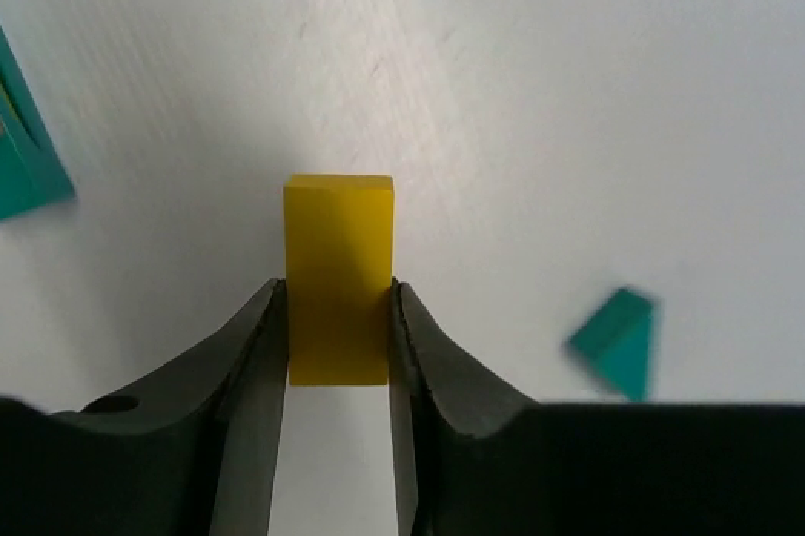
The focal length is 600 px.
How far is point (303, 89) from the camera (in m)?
0.22
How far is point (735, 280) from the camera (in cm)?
25.9
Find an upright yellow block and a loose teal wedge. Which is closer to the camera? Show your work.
Upright yellow block: pixel (338, 252), depth ≈ 14.1 cm
Loose teal wedge: pixel (615, 338), depth ≈ 23.1 cm
Compare the depths: 14.1 < 23.1
Answer: upright yellow block
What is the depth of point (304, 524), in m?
0.25
